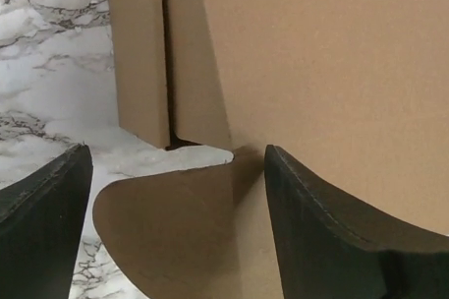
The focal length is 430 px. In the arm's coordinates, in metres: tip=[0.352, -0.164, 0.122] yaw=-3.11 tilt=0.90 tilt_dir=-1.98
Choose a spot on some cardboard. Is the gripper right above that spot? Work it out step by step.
Cardboard: at (354, 55)
Where the gripper would land: (94, 119)
Error right in the image ≈ 0.087 m
Error up in the image ≈ 0.034 m
Image right, in the arm's axes = (cos(yaw), sin(yaw)) = (cos(-3.11), sin(-3.11)) = (-1.000, -0.032)
Image up, in the arm's axes = (-sin(yaw), cos(yaw)) = (0.032, -1.000)
Move = error right × image right + error up × image up = 0.087 × (-1.000, -0.032) + 0.034 × (0.032, -1.000) = (-0.086, -0.037) m
Target = tip + move = (0.352, -0.164) + (-0.086, -0.037) = (0.266, -0.201) m
Length of the move = √((-0.086)² + (-0.037)²) = 0.094 m
Lined up (within 0.02 m)? 0.094 ≥ 0.02, so no
